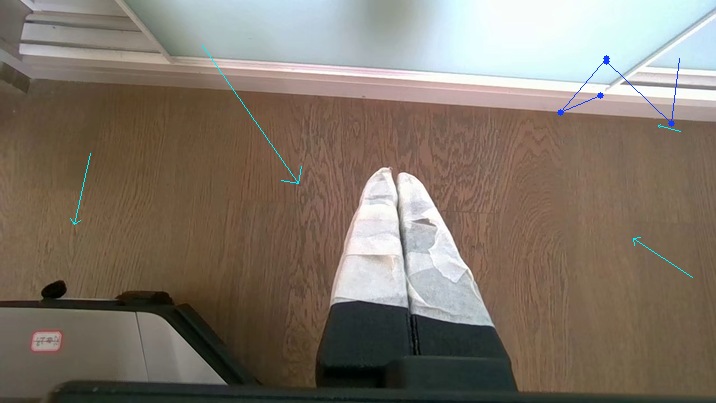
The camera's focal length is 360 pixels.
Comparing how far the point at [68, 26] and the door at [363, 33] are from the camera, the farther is the point at [68, 26].
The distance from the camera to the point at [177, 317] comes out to 0.44 metres.
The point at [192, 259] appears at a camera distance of 0.69 metres.
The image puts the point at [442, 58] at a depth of 0.64 metres.
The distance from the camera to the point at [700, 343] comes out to 0.71 metres.
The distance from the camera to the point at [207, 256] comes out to 0.69 metres.
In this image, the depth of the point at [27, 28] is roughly 0.68 metres.
